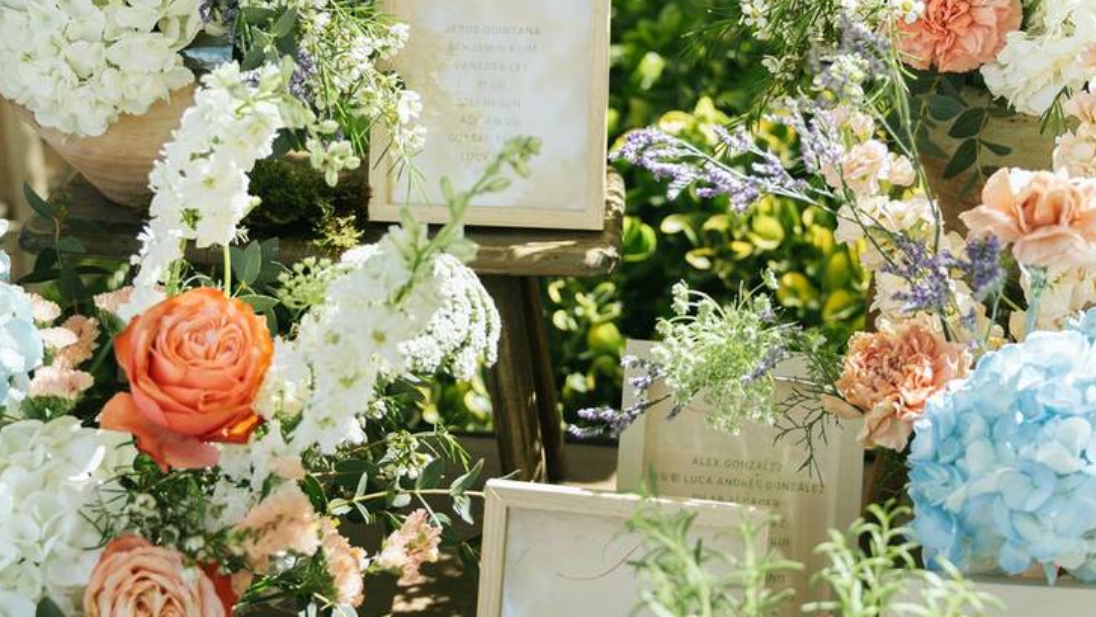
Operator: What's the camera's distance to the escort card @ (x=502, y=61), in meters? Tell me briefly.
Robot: 1.70 m or so.
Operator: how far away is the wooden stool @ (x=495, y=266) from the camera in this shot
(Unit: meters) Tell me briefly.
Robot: 1.65 m from the camera.
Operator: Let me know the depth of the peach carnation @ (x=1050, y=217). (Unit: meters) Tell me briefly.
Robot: Around 1.36 m.
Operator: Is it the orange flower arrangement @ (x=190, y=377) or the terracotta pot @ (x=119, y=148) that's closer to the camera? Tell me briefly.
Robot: The orange flower arrangement, I think.
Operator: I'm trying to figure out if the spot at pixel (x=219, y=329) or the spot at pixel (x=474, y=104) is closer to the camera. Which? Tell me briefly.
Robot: Closer: the spot at pixel (x=219, y=329)
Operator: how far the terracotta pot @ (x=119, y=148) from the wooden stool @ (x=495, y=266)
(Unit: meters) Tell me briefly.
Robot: Roughly 0.28 m in a straight line.
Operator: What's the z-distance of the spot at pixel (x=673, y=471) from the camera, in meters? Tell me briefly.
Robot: 1.59 m or so.
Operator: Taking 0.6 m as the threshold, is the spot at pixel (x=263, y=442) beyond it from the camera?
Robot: Yes.
